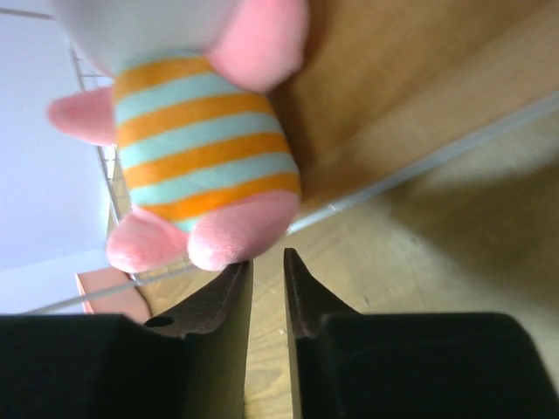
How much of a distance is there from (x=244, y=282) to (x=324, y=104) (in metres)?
0.09

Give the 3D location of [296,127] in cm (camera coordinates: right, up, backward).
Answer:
(0.7, 4.3, -17.4)

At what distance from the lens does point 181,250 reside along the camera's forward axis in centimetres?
15.5

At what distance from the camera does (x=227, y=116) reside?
0.14 meters

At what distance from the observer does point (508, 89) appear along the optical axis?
98 millimetres

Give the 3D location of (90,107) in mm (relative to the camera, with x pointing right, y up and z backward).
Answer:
(-90, 49, -160)

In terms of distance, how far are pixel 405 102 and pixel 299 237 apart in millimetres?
109

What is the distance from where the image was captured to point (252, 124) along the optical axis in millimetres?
146

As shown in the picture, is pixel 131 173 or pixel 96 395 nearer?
pixel 96 395

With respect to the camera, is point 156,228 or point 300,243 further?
point 300,243

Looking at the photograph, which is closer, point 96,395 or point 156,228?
point 96,395

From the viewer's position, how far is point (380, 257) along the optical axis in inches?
6.44

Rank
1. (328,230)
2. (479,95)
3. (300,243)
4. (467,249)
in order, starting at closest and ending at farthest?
(479,95), (467,249), (328,230), (300,243)

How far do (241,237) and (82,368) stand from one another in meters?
0.10

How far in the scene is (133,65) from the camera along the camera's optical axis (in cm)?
14.1

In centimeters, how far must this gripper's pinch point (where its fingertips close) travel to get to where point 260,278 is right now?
11.5

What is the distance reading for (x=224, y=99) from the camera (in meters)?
0.14

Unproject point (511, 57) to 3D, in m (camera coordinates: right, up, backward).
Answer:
(0.064, 0.043, -0.095)

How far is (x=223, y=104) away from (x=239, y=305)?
0.08m

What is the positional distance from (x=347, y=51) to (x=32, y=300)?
956mm

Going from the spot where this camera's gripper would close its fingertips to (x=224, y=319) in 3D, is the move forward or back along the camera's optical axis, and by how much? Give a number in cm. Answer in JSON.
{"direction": "back", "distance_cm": 6.7}

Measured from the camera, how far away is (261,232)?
0.461 ft

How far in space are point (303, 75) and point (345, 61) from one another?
0.03 m

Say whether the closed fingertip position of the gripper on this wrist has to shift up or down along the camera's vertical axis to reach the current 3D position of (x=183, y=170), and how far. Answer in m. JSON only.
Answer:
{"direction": "up", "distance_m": 0.036}

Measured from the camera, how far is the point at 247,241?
0.14 metres

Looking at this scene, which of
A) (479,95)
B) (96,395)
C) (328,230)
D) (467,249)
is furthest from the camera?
(328,230)

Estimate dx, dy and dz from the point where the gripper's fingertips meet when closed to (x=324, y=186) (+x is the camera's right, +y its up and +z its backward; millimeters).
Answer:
(27, 32, -20)
